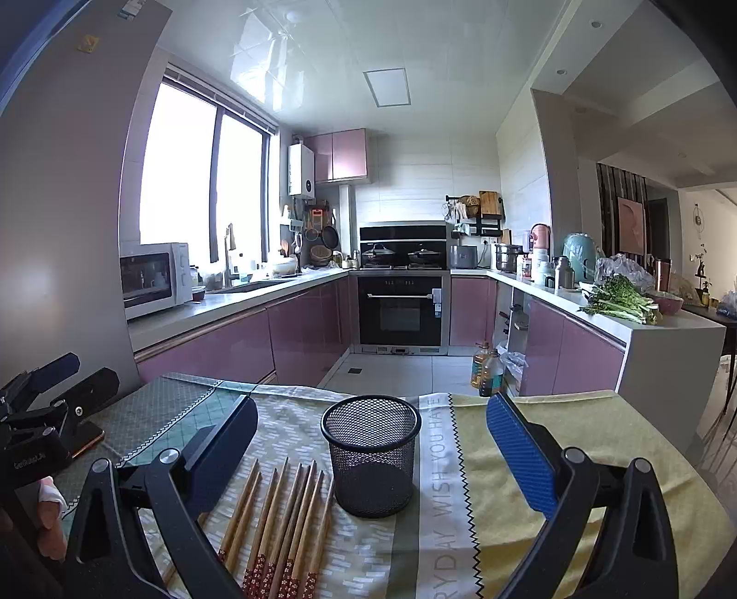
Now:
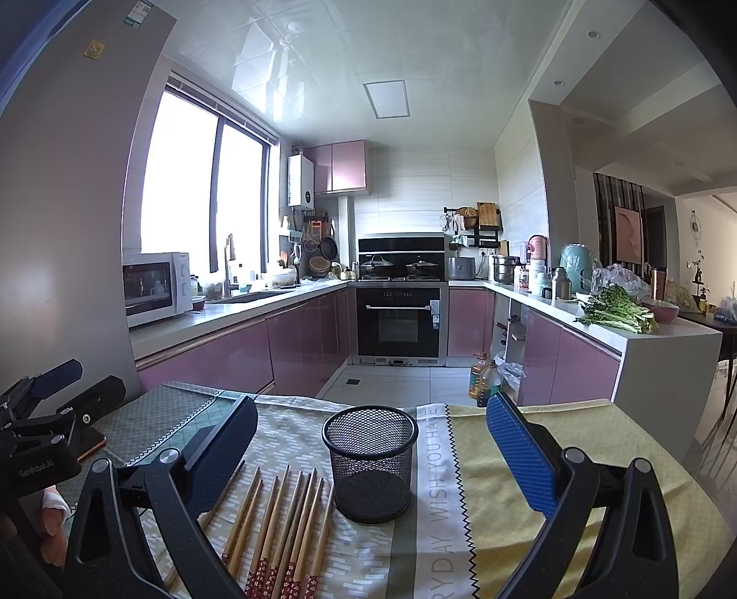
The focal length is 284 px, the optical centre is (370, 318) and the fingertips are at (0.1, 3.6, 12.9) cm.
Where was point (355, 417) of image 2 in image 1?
[356, 407]
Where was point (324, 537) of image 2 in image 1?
[324, 532]
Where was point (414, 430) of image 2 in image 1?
[417, 421]
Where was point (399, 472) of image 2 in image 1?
[401, 465]
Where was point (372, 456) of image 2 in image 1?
[373, 448]
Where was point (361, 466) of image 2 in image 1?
[361, 459]
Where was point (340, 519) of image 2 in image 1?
[340, 514]
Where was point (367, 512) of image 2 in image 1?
[368, 506]
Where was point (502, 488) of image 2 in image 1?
[506, 481]
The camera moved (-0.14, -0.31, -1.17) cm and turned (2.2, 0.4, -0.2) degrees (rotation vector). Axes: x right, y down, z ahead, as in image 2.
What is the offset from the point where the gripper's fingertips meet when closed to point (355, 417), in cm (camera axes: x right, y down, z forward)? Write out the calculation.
Same point in image 1: (356, 407)
Lens distortion: small
With the camera's turn undone = (356, 407) rotated by (-2.2, -0.4, 0.2) degrees = (353, 419)
Parallax in x = 353 - 355 = -2 px, too small to triangulate
Depth by eye ≈ 28.6 cm
Right of the camera ≈ -1.6 cm
Down from the camera ≈ 10.4 cm
From the fingertips = (right, down, depth) - fingertips = (-1.6, 10.4, 28.6) - (0.1, 3.6, 12.9) = (-1.7, 6.8, 15.7) cm
If I closed now, would that point be between the fingertips? no
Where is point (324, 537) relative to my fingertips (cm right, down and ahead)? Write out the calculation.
Same point in image 1: (324, 532)
Lens distortion: too large to triangulate
Depth by eye ≈ 20.9 cm
Right of the camera ≈ -4.4 cm
Down from the camera ≈ 20.9 cm
From the fingertips = (right, down, depth) - fingertips = (-4.4, 20.9, 20.9) - (0.1, 3.6, 12.9) = (-4.5, 17.3, 8.0) cm
If I closed now, would that point be between the fingertips? no
